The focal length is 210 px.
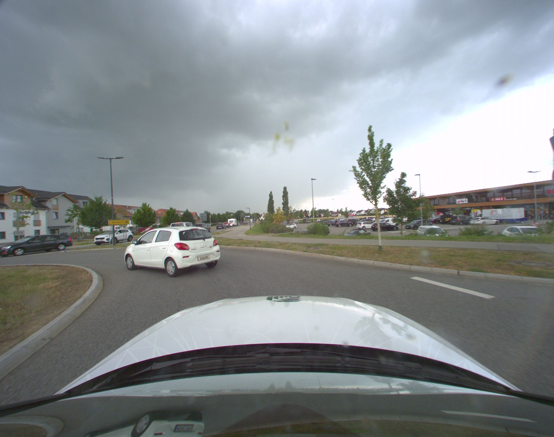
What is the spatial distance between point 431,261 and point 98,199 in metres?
41.1

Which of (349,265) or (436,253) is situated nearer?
(349,265)

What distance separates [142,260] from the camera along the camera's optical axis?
6893mm

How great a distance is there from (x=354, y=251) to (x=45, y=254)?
80.9 ft

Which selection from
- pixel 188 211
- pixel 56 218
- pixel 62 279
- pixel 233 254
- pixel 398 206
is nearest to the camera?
pixel 62 279

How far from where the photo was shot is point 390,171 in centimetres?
869

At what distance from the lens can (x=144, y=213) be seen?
42.7m

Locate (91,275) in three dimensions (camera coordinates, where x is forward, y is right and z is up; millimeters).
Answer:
(6380, -5817, -1778)

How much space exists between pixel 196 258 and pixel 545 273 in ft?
28.6

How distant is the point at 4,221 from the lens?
103 feet

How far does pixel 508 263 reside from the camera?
5951mm

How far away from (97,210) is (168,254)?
111ft

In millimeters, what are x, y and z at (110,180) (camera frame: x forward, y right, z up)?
(19216, -15811, 3394)

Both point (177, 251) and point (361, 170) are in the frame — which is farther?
point (361, 170)

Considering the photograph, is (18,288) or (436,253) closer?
(18,288)

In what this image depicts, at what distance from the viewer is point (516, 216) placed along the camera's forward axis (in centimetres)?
3709

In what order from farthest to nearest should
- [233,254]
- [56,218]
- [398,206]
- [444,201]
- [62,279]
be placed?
[444,201]
[56,218]
[398,206]
[233,254]
[62,279]

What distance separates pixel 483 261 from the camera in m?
6.39

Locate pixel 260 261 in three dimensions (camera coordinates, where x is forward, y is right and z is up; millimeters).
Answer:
(8170, -823, -1722)

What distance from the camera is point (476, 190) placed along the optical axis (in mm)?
59606

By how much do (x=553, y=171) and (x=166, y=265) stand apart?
10603 millimetres

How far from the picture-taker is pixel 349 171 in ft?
30.7

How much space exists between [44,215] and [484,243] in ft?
192
